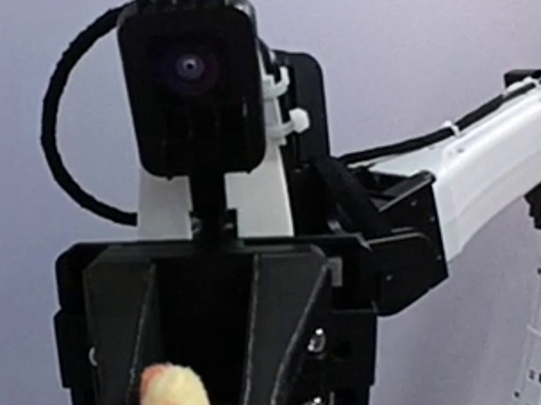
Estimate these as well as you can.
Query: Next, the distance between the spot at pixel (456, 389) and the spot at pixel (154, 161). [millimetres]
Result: I'd say 664 mm.
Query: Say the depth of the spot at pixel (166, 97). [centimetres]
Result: I'd estimate 15.7 cm.
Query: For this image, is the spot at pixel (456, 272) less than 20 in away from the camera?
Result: no
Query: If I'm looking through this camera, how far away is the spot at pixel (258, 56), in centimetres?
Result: Roughly 15.5 cm.
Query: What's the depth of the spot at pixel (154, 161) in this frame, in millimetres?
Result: 162 mm from the camera.
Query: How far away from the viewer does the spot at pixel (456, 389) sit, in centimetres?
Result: About 71.9 cm from the camera.
